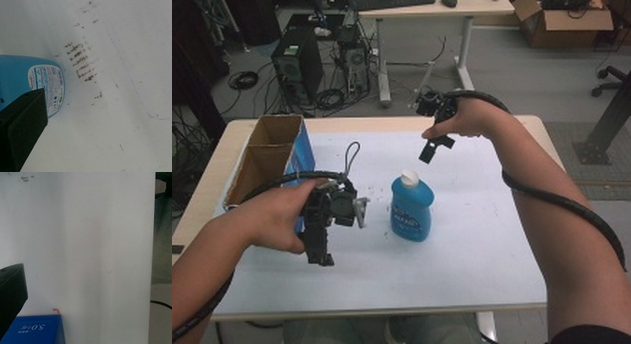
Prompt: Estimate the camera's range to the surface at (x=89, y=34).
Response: 25.9 cm

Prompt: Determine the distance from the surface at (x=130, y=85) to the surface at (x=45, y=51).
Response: 15.4 cm

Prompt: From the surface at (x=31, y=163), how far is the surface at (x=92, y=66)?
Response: 20.6 cm

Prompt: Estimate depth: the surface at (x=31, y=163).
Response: 29.1 cm

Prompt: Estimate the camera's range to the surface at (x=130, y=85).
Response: 25.4 cm

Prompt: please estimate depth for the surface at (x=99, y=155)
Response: 26.9 cm

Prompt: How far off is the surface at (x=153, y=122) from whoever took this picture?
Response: 25.1 cm

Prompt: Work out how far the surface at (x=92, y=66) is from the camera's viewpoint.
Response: 26.2 cm

